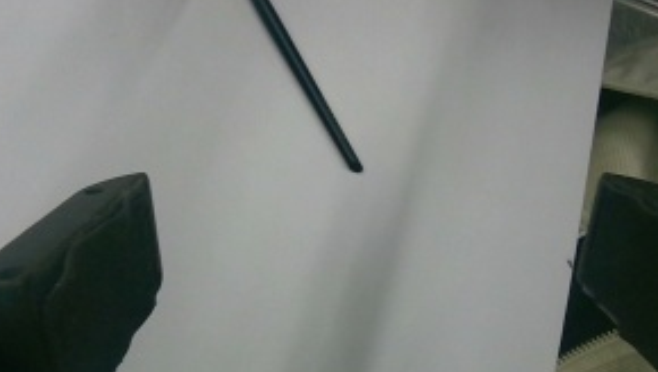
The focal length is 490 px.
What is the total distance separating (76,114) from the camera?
0.213m

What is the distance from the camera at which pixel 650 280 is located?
0.072 meters

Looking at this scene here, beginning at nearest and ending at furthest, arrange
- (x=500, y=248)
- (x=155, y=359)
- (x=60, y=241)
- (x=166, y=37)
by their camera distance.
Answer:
(x=60, y=241), (x=155, y=359), (x=500, y=248), (x=166, y=37)

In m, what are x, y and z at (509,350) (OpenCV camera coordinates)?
(0.074, 0.067, 0.195)

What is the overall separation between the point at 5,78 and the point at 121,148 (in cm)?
6.0

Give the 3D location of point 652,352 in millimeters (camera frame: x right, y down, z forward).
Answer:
(50, 25, 73)

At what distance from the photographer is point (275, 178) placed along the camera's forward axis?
0.213m

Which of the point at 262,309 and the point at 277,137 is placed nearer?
the point at 262,309

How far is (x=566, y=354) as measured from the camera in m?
0.224

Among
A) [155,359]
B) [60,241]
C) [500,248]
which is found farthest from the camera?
[500,248]

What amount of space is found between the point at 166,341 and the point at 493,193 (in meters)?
0.151

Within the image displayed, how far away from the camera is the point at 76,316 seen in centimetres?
7.0

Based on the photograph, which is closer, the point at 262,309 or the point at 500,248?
the point at 262,309

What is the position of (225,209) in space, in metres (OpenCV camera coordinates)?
(-0.043, 0.010, 0.204)

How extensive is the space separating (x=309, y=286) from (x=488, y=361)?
0.078 meters

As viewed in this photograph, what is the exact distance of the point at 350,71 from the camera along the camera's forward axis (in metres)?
0.239

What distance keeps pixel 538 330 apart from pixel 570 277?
2.9 cm

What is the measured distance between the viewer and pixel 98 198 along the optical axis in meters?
0.085

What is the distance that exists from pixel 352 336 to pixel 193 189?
0.089m

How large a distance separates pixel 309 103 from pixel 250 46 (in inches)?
1.59

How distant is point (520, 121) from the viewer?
0.786ft

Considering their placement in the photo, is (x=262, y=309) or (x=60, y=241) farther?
(x=262, y=309)

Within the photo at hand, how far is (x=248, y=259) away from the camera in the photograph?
19.7 cm
